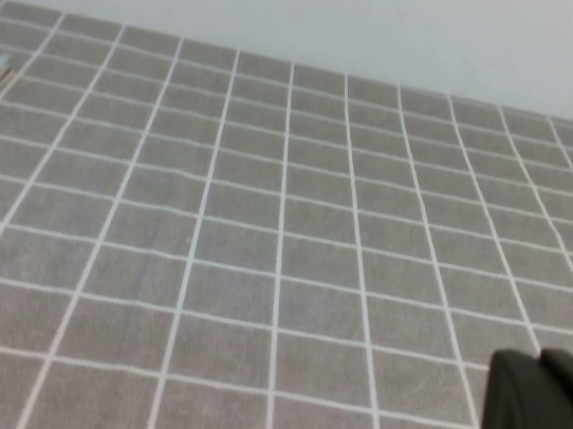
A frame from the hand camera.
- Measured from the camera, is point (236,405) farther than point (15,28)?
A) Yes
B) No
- B) No
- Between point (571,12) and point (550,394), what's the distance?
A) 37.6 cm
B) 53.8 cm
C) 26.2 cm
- B) 53.8 cm
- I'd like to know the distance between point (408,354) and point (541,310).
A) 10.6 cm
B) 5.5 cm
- A) 10.6 cm
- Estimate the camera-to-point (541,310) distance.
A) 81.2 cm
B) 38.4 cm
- B) 38.4 cm
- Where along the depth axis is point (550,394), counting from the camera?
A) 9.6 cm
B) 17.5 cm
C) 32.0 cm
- A) 9.6 cm
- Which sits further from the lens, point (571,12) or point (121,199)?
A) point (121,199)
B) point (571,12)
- B) point (571,12)
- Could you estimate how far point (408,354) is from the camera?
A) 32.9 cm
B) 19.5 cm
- A) 32.9 cm
